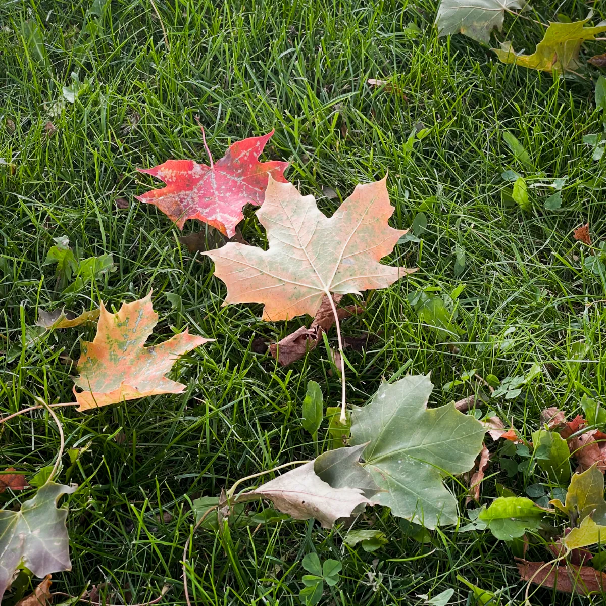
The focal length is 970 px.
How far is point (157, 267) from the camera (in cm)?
61.4
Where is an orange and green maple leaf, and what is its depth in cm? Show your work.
Position in the image: (312, 252)
Opposite edges: (223, 279), (405, 232)
Apparent size = sqrt((405 - 223)^2 + (279 - 232)^2) = 188 px
Real size ≈ 11.1 cm
Depth = focal length * real size / apparent size = 970 * 11.1 / 188 = 57.3 cm
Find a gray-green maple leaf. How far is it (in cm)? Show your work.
Position in the image: (415, 449)
Opposite edges: (394, 383), (438, 524)
Apparent size = sqrt((438 - 394)^2 + (524 - 383)^2) = 148 px
Real size ≈ 7.8 cm
Depth = focal length * real size / apparent size = 970 * 7.8 / 148 = 51.1 cm
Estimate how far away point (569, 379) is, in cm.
56.9
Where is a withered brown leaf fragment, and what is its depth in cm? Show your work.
Position in the image: (311, 333)
Opposite edges: (278, 358), (356, 305)
Apparent size = sqrt((356 - 278)^2 + (358 - 305)^2) = 94 px
Real size ≈ 5.7 cm
Depth = focal length * real size / apparent size = 970 * 5.7 / 94 = 58.8 cm
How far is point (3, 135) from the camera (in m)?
0.680
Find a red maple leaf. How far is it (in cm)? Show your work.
Position in the image: (214, 185)
Opposite edges: (138, 199), (287, 164)
Apparent size = sqrt((287 - 138)^2 + (199 - 164)^2) = 153 px
Real size ≈ 9.8 cm
Depth = focal length * real size / apparent size = 970 * 9.8 / 153 = 62.1 cm
